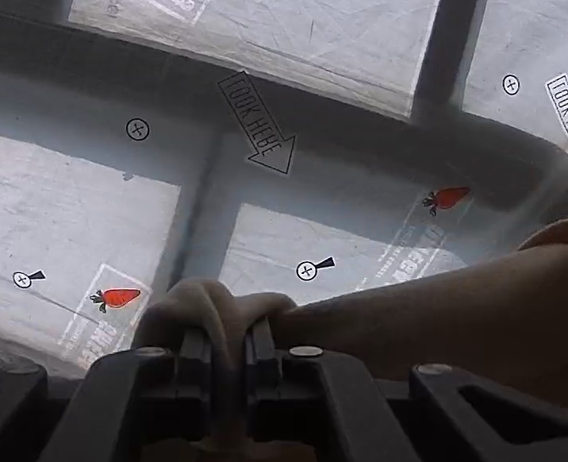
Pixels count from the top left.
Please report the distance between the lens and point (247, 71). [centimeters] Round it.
74
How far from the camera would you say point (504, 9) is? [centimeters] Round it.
77
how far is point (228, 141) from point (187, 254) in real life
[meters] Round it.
0.16
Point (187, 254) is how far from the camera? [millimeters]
799
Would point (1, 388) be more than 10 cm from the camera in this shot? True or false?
False
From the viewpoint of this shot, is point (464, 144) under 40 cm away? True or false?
False
